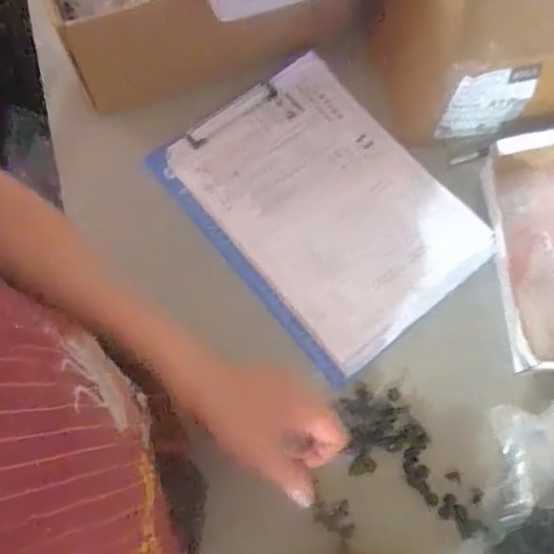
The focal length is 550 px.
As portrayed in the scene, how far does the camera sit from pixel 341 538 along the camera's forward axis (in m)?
0.480

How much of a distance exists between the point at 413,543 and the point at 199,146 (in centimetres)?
44.0

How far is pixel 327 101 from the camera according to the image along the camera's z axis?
60.6 centimetres

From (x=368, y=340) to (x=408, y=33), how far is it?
13.93 inches

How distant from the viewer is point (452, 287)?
54.7 cm

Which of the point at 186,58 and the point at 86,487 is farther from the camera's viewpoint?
the point at 186,58

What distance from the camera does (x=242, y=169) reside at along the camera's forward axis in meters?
0.583

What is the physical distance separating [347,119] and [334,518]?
40.4 centimetres

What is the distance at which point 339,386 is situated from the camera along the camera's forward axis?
51.9 cm

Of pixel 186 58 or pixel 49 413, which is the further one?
pixel 186 58

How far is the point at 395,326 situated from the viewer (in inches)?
21.31

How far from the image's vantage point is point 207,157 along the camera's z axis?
58.4 centimetres

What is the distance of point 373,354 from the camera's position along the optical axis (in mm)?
535

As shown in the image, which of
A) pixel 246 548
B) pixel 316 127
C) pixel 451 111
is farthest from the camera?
pixel 316 127

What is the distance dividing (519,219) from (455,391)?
19.1 centimetres

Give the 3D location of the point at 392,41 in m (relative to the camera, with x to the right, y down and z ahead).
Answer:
(0.133, -0.270, 0.628)

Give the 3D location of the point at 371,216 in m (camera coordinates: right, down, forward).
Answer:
(0.099, -0.064, 0.574)

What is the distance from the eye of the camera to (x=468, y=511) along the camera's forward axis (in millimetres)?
488

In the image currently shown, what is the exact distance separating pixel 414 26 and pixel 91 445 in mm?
560

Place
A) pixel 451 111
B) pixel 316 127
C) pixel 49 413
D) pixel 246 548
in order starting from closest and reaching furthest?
1. pixel 49 413
2. pixel 246 548
3. pixel 451 111
4. pixel 316 127

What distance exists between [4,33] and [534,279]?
0.634m

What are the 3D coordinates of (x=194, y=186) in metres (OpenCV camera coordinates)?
(-0.086, -0.094, 0.570)
